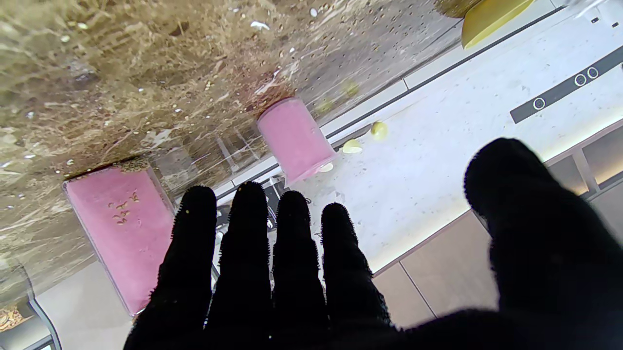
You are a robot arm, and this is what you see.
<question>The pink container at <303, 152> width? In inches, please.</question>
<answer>2.2 inches</answer>
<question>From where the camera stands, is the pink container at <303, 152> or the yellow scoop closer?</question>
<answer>The pink container</answer>
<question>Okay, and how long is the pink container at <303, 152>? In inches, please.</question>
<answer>3.2 inches</answer>
